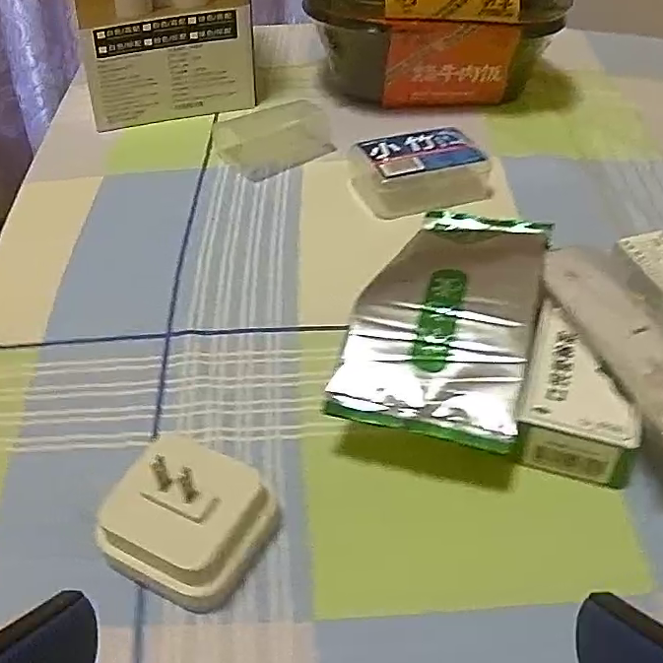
[request] In the frame, which way do you look from the white square plug adapter at pixel (185, 522) to find the silver-green foil pouch at pixel (437, 344): down or up?
[reply] Up
[request] Does the green label at pixel (448, 287) have to move left or right to be centred horizontally in the picture?
[reply] Left
[request] Which direction, right or left, gets the silver-green foil pouch at pixel (437, 344) over to the white square plug adapter at pixel (185, 522)?
[reply] Left
[request] Based on the photo, is the white square plug adapter at pixel (185, 522) too wide to grip with fingers that open to 3 cm? Answer yes or no.
[reply] Yes
[request] vertically in the picture, does the white square plug adapter at pixel (185, 522) go down or up to reach the green label at pixel (448, 287)?
[reply] Up
